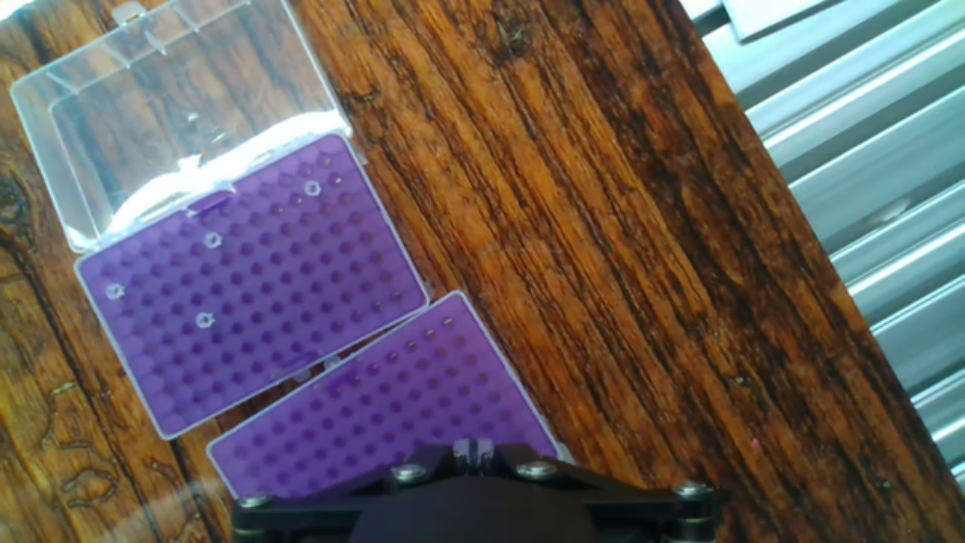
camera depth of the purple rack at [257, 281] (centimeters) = 27
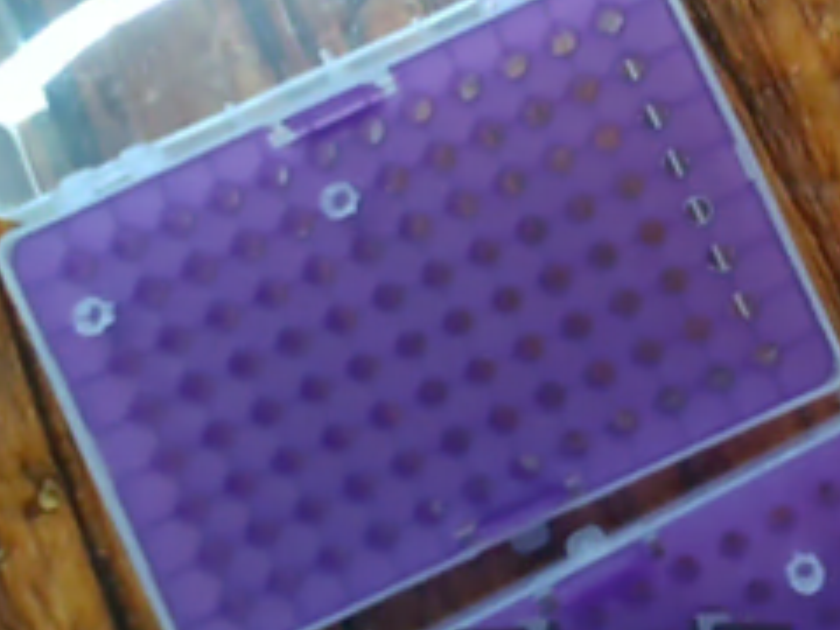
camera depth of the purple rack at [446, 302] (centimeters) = 26
